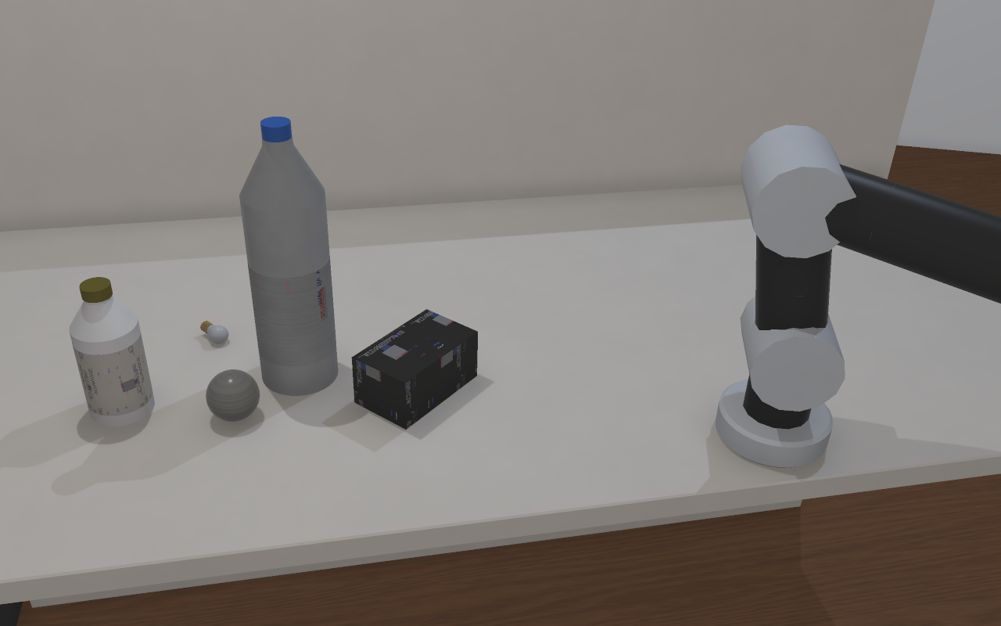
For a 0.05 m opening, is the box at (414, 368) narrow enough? No
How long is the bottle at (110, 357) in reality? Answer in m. 0.166 m
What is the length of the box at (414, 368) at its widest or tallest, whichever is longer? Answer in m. 0.148 m
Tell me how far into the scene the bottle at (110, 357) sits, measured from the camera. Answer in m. 1.001 m
